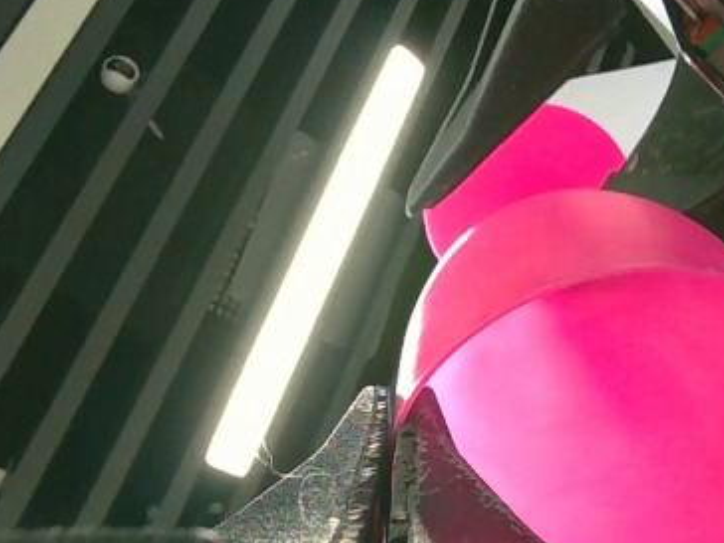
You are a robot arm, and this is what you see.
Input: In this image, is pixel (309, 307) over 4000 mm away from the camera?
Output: No
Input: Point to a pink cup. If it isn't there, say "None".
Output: (655, 392)
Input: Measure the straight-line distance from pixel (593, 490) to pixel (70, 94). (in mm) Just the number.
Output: 1628
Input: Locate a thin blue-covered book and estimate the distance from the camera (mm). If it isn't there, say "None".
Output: None
